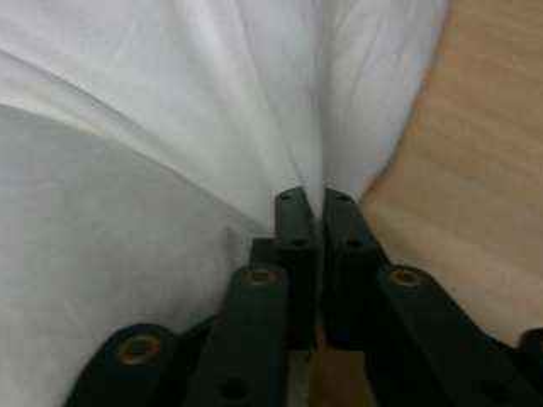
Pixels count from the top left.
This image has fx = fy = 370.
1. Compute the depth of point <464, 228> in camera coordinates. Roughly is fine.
132 mm
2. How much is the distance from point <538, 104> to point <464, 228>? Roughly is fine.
56 mm
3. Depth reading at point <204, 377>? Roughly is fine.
52 mm
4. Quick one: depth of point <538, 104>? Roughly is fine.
137 mm
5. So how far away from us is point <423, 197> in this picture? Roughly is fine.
135 mm
